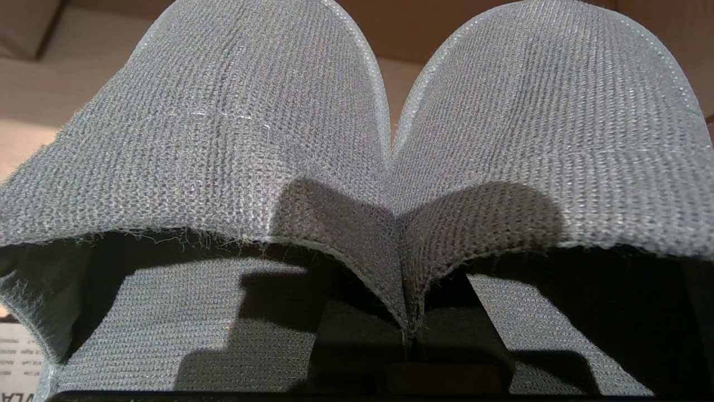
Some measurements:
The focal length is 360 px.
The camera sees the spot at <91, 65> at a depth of 690 millimeters.
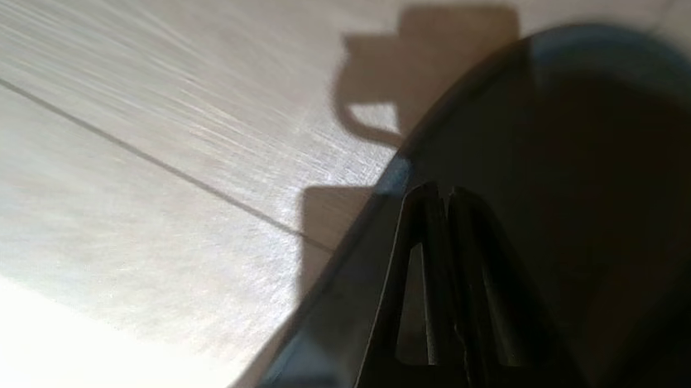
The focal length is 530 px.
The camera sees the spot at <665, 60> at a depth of 182 millimeters.
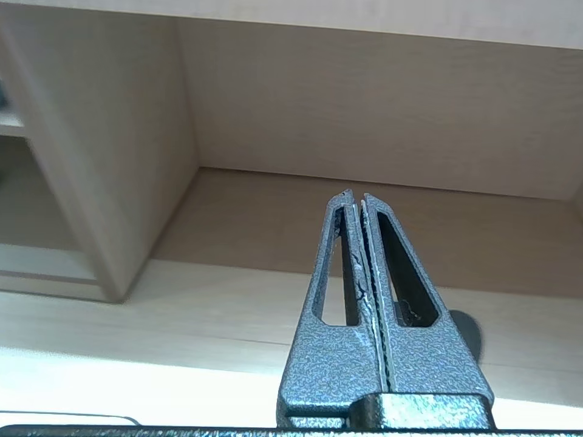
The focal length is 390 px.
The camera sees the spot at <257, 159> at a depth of 1218 millimeters.
